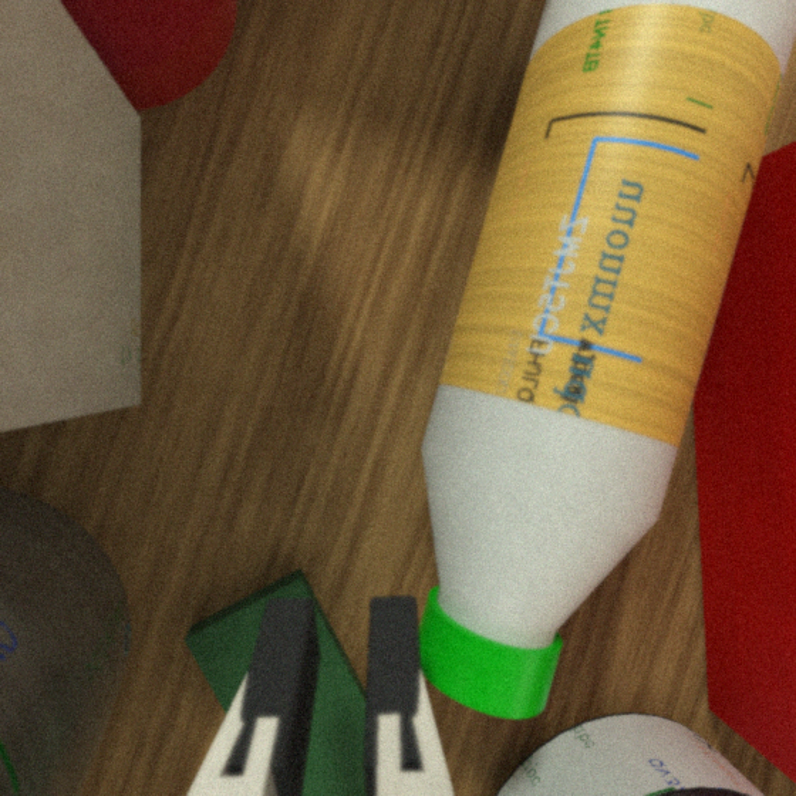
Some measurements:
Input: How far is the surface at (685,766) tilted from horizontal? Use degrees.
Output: 90 degrees
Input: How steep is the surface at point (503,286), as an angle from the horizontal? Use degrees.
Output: 62 degrees
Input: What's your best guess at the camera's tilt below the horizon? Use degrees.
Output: 80 degrees
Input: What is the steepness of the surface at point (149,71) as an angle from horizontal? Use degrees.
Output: 89 degrees
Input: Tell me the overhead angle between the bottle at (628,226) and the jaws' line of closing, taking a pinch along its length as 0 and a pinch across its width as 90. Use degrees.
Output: 73 degrees
